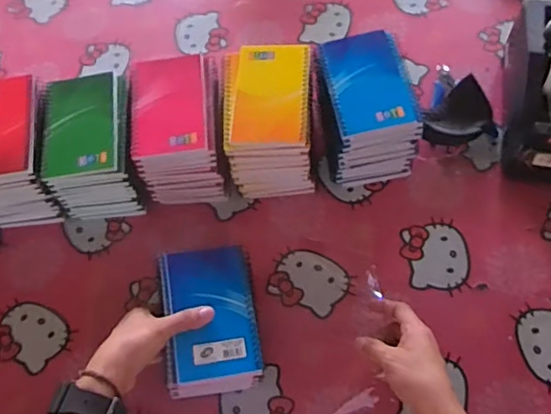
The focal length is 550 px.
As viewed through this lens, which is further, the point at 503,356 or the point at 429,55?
the point at 429,55

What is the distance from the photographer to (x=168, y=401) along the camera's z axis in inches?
22.98

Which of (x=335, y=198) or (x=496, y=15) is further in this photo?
(x=496, y=15)

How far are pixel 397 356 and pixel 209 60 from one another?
389mm

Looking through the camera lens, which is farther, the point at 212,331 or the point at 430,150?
the point at 430,150

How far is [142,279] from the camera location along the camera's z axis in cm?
64.2

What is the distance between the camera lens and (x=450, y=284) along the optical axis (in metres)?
0.61

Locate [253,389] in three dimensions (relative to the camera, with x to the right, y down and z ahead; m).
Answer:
(-0.023, 0.191, 0.581)

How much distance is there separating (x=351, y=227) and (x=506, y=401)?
0.801 ft

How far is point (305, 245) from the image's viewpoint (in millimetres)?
645

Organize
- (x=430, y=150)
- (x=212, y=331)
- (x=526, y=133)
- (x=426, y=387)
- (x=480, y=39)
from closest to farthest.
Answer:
(x=426, y=387) → (x=212, y=331) → (x=526, y=133) → (x=430, y=150) → (x=480, y=39)

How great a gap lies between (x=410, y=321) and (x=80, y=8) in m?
0.66

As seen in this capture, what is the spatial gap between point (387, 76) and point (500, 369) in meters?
0.33

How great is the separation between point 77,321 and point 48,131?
0.21 meters

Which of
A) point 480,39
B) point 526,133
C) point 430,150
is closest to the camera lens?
point 526,133

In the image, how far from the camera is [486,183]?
0.66 meters

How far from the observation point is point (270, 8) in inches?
31.83

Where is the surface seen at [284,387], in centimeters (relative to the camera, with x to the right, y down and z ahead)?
(1.0, 18.9, 57.9)

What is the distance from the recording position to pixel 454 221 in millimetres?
643

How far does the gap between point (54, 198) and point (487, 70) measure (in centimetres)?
56.6

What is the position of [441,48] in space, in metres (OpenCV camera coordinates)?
(0.226, -0.215, 0.750)

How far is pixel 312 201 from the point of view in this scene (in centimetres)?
66.9

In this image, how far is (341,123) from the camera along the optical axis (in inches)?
23.40
